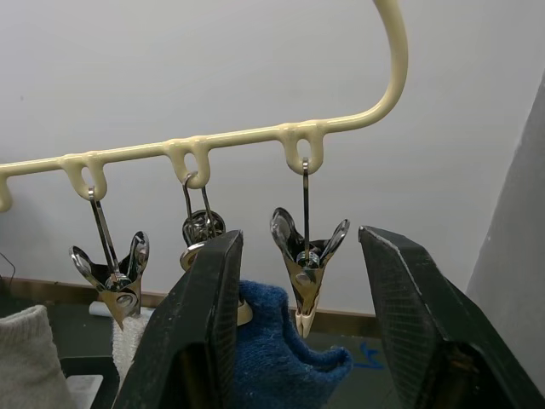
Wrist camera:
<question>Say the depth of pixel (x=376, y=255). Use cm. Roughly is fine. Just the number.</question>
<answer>9</answer>
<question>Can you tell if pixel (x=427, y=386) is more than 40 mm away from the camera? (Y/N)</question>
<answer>Y</answer>
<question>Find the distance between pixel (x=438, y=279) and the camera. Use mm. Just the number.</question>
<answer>71</answer>
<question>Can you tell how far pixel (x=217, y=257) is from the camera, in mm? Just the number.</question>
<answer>80</answer>
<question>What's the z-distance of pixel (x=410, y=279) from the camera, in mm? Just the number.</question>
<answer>71</answer>
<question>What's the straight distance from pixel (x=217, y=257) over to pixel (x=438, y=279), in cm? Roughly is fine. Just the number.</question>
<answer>5</answer>
